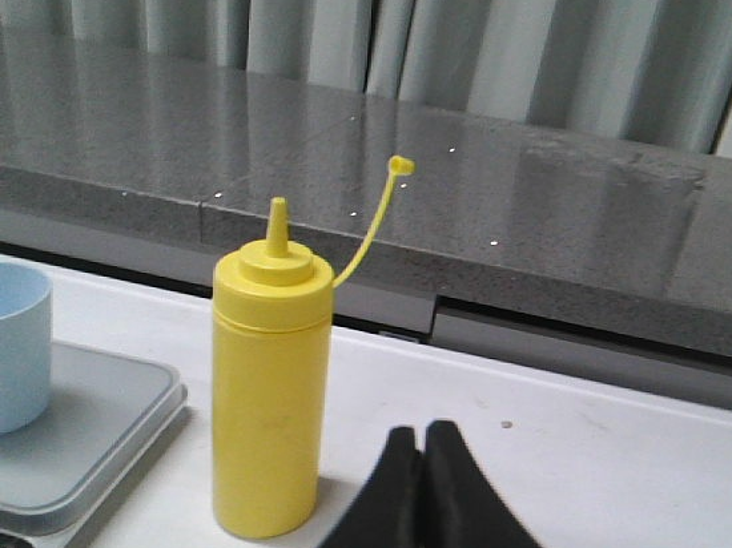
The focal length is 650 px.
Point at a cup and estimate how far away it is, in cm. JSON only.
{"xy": [24, 287], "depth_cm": 39.5}
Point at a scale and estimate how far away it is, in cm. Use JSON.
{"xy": [113, 403], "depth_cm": 42.6}
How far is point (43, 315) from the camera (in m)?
0.372
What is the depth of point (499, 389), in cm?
56.2
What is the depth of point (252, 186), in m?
0.648
